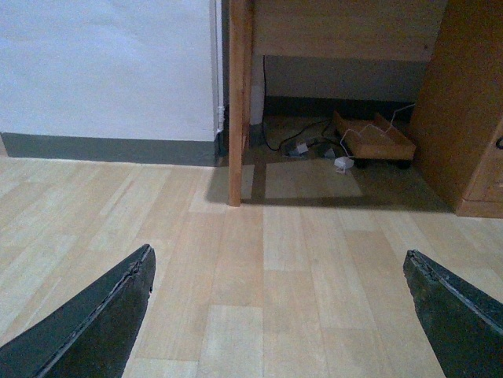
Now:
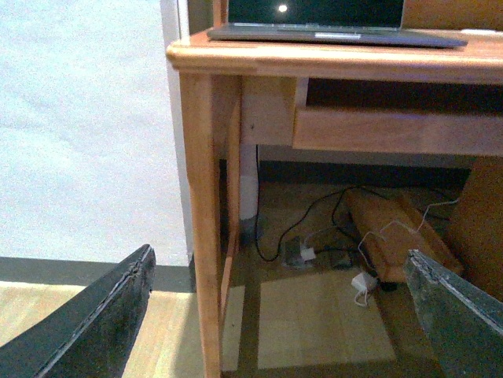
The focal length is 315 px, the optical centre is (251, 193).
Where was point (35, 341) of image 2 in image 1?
on the gripper
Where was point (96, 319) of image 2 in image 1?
on the gripper
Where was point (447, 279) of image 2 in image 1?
on the gripper
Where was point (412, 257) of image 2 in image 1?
on the gripper
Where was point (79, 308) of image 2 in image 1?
on the gripper
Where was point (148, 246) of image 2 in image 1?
on the gripper
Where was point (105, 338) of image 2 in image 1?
on the gripper
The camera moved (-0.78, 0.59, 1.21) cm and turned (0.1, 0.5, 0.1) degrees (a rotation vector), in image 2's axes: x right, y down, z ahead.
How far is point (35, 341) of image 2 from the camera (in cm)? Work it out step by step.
In image 1: it moves with the camera, so can't triangulate
Depth by eye ≈ 6.2 cm
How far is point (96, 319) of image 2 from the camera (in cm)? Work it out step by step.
In image 1: it moves with the camera, so can't triangulate
Depth by eye ≈ 7.0 cm
